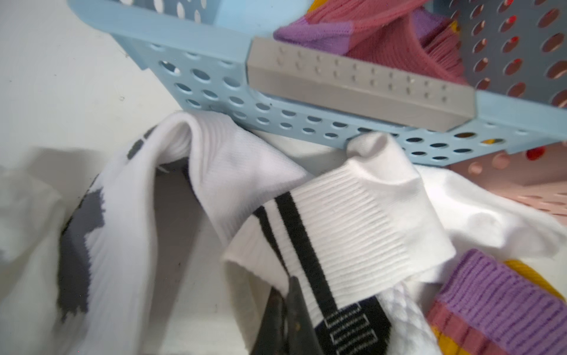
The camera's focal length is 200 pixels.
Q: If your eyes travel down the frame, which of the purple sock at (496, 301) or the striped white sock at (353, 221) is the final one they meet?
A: the purple sock
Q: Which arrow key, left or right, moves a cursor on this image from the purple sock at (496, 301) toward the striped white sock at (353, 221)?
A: left
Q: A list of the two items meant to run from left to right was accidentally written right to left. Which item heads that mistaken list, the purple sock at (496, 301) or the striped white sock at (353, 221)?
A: the purple sock
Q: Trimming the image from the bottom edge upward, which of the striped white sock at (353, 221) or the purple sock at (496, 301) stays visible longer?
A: the striped white sock
